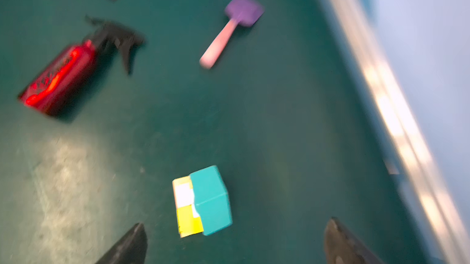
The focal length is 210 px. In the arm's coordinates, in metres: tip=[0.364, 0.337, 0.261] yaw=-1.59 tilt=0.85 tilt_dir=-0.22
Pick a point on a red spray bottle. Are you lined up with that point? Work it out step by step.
Red spray bottle: pixel (62, 83)
Where the gripper would land if lowered straight down: (202, 215)
Offset right in the image ≈ -0.201 m
Offset up in the image ≈ 0.162 m
Image right, in the arm's axes = (cos(yaw), sin(yaw)) = (cos(-1.59), sin(-1.59)) = (-0.019, -1.000)
Image up, in the arm's axes = (-sin(yaw), cos(yaw)) = (1.000, -0.019)
Move = offset right × image right + offset up × image up = -0.201 × (-0.019, -1.000) + 0.162 × (1.000, -0.019) = (0.166, 0.198) m
New position = tip + move = (0.364, 0.337) + (0.166, 0.198) = (0.530, 0.535) m
Length of the move = √(0.166² + 0.198²) = 0.258 m
Lined up (within 0.02 m)? 0.258 ≥ 0.02, so no
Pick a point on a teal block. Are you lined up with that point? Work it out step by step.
Teal block: pixel (210, 199)
Where the gripper would land if lowered straight down: (202, 215)
Offset right in the image ≈ 0.007 m
Offset up in the image ≈ 0.013 m
Image right, in the arm's axes = (cos(yaw), sin(yaw)) = (cos(-1.59), sin(-1.59)) = (-0.019, -1.000)
Image up, in the arm's axes = (-sin(yaw), cos(yaw)) = (1.000, -0.019)
Move = offset right × image right + offset up × image up = 0.007 × (-0.019, -1.000) + 0.013 × (1.000, -0.019) = (0.013, -0.007) m
New position = tip + move = (0.364, 0.337) + (0.013, -0.007) = (0.377, 0.330) m
Length of the move = √(0.013² + (-0.007)²) = 0.015 m
Lined up (within 0.02 m)? 0.015 < 0.02, so yes
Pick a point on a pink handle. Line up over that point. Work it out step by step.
Pink handle: pixel (218, 46)
Where the gripper would land if lowered straight down: (202, 215)
Offset right in the image ≈ 0.031 m
Offset up in the image ≈ 0.267 m
Image right, in the arm's axes = (cos(yaw), sin(yaw)) = (cos(-1.59), sin(-1.59)) = (-0.019, -1.000)
Image up, in the arm's axes = (-sin(yaw), cos(yaw)) = (1.000, -0.019)
Move = offset right × image right + offset up × image up = 0.031 × (-0.019, -1.000) + 0.267 × (1.000, -0.019) = (0.266, -0.036) m
New position = tip + move = (0.364, 0.337) + (0.266, -0.036) = (0.630, 0.301) m
Length of the move = √(0.266² + (-0.036)²) = 0.268 m
Lined up before moving (within 0.02 m)? 0.268 ≥ 0.02, so no
